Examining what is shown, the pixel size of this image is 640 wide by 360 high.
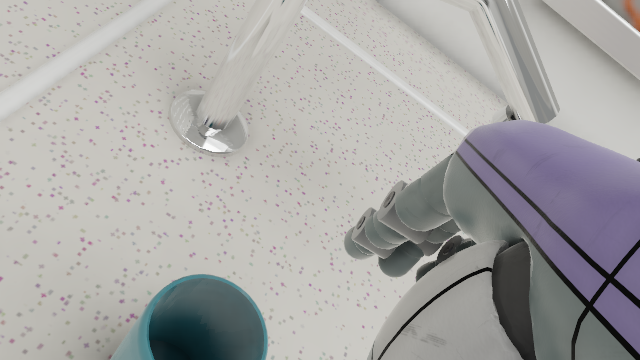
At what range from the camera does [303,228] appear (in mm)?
438

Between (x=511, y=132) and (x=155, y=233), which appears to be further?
(x=155, y=233)

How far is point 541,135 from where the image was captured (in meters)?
0.11

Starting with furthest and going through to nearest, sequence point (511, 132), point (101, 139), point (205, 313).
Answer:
point (101, 139) → point (205, 313) → point (511, 132)

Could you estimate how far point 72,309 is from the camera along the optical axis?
0.31 m

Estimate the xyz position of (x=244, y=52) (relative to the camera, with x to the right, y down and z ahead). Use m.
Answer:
(-0.053, -0.090, 0.378)

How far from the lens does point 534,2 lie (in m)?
0.67

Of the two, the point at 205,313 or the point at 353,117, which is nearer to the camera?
the point at 205,313

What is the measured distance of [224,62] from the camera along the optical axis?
0.40m

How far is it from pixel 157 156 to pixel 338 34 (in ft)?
1.00

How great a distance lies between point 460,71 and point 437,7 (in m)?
0.09

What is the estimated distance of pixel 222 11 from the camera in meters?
0.55

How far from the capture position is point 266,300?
1.253ft

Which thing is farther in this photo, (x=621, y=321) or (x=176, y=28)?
(x=176, y=28)

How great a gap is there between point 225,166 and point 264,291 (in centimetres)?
10.8

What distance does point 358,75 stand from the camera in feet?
1.99

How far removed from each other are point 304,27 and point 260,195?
0.25m

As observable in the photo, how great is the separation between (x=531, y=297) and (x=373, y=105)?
52.1 cm

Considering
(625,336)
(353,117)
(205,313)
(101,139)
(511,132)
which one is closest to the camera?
(625,336)

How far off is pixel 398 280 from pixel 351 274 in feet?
0.16

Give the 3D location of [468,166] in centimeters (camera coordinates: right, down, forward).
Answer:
(3.3, -0.3, 12.0)

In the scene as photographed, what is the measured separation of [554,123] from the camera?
2.492ft

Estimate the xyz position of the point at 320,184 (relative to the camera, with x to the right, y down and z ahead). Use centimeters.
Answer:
(0.0, 0.4, 47.7)
